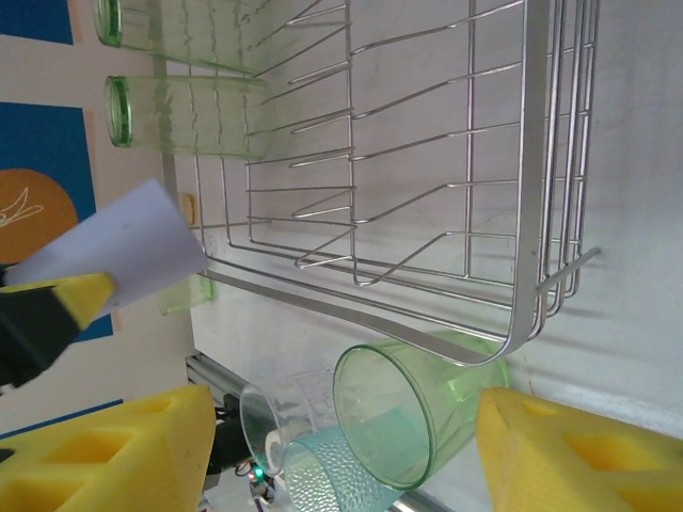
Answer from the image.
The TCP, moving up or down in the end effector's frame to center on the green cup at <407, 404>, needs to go 15 centimetres down.
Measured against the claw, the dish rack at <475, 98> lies right.
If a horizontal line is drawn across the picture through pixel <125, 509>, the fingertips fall above it.
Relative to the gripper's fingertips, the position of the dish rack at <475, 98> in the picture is higher.
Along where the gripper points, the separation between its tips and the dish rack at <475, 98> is 21 centimetres.
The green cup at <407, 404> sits 29 centimetres from the camera.
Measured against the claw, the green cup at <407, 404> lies right.
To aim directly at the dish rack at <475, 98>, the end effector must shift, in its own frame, up.
